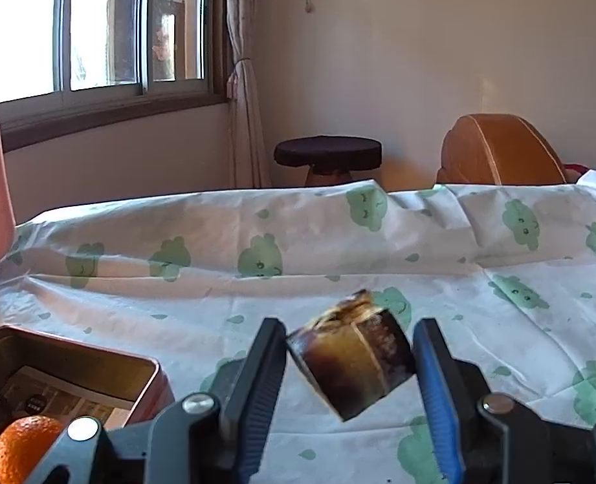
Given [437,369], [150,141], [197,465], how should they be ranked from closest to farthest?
[197,465] < [437,369] < [150,141]

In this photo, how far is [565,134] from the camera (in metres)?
2.032

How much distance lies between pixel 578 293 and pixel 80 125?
5.009 ft

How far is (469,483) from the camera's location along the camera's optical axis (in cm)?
6.2

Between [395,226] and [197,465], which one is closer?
[197,465]

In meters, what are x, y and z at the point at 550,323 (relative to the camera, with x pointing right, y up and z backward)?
(0.202, -0.069, -0.268)

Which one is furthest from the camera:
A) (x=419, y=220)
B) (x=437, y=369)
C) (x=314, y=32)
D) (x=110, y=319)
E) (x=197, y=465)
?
(x=314, y=32)

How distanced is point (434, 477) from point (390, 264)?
234 millimetres

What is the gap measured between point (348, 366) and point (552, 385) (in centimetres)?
19.6

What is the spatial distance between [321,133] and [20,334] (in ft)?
7.956

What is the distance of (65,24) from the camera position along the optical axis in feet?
3.684

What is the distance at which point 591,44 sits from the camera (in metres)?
1.754

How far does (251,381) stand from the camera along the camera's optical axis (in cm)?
8.9

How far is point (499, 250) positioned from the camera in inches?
14.80

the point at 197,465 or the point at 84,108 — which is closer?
the point at 197,465

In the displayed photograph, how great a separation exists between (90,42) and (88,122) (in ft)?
1.222

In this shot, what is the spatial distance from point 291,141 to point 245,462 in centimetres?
227.8

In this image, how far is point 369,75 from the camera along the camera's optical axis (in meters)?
2.292

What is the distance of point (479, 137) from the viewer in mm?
1313

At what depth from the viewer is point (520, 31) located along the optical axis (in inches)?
74.75

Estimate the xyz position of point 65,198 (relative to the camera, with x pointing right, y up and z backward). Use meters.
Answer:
(-0.852, 0.147, -1.253)

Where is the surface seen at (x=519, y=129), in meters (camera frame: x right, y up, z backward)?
(0.820, 0.424, -1.272)

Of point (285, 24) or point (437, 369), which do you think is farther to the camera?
point (285, 24)
